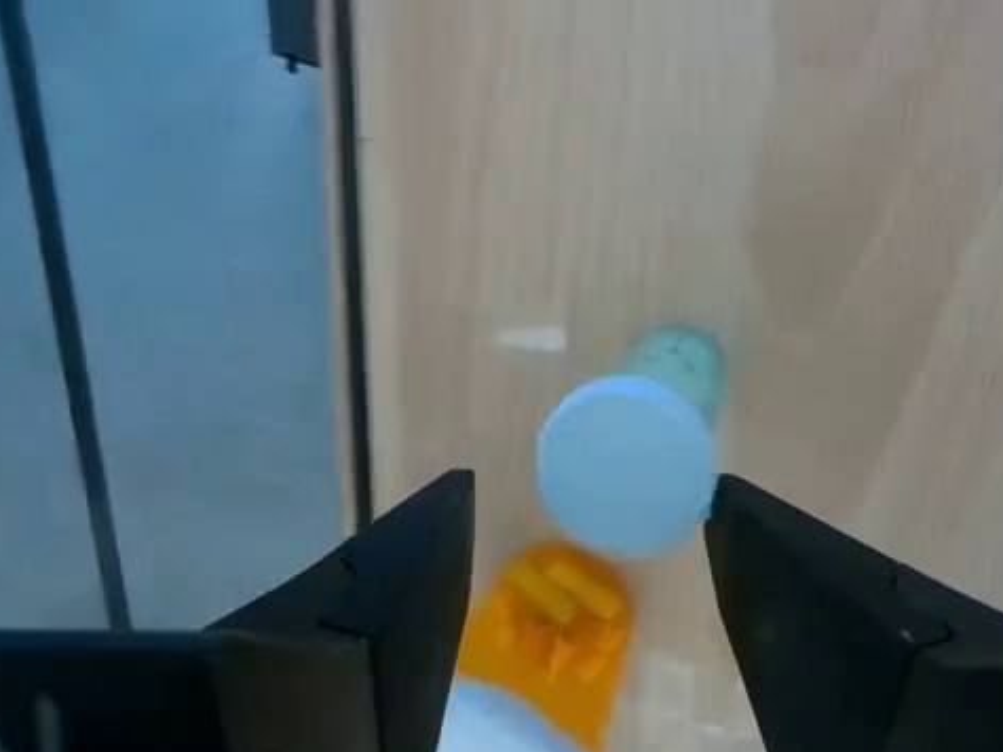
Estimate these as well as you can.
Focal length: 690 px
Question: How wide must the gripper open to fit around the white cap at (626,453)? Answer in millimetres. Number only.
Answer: 25

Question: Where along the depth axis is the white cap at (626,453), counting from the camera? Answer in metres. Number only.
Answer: 0.096

